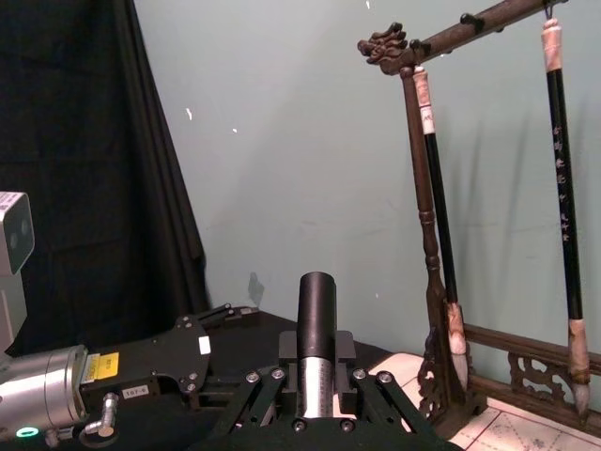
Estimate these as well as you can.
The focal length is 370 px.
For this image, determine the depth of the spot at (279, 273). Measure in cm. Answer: 70.1
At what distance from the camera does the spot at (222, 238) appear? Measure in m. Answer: 0.836
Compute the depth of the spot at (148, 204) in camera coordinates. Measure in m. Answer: 0.868
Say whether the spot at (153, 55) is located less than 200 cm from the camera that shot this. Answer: Yes
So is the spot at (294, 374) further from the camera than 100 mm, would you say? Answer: Yes
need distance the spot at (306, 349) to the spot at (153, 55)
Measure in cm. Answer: 93.3
